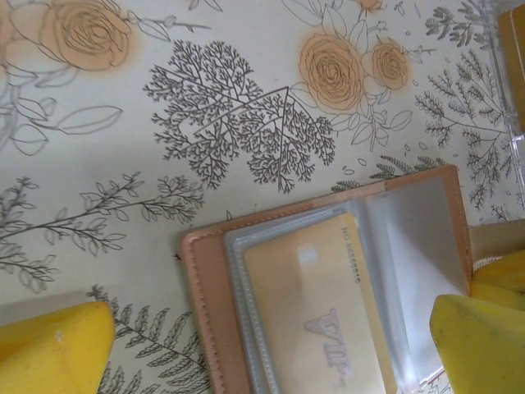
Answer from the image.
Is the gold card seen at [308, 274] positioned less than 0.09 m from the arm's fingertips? Yes.
